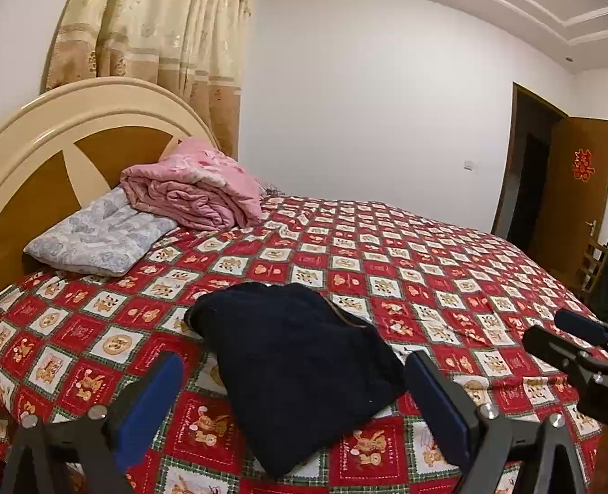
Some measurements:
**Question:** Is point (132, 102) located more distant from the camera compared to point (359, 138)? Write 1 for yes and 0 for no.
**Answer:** 0

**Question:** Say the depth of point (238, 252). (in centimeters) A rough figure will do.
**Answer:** approx. 72 centimetres

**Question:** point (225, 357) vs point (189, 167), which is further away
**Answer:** point (189, 167)

